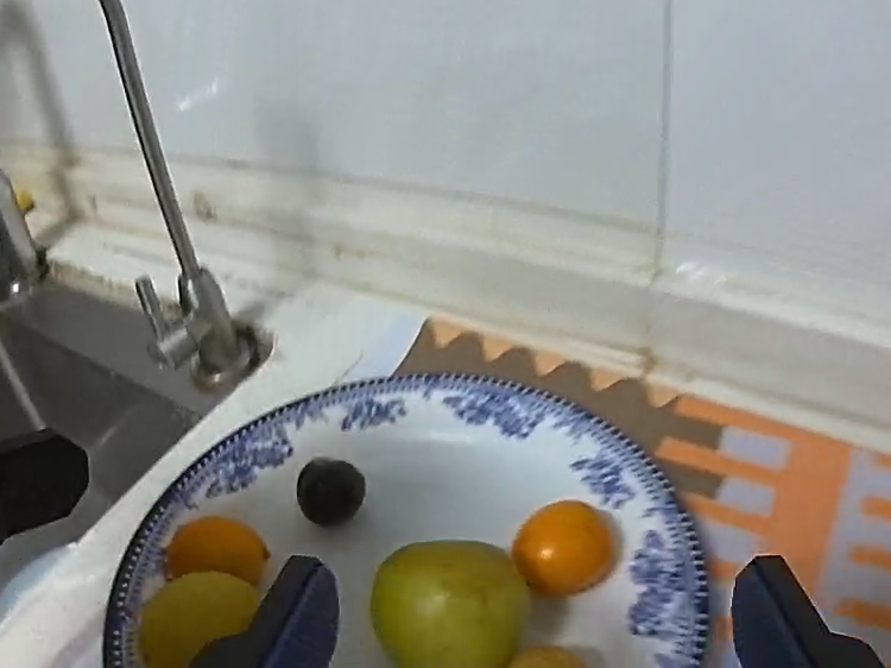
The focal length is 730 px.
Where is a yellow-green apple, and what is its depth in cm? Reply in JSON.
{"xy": [450, 612], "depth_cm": 20.1}
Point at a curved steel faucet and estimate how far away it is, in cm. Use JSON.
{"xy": [119, 32], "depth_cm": 26.4}
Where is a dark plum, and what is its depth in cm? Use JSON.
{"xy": [332, 491], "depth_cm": 26.7}
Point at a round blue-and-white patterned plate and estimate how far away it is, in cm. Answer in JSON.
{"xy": [650, 586], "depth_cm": 24.3}
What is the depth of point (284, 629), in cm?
9.0
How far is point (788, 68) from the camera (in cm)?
25.2
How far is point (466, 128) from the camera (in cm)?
33.9
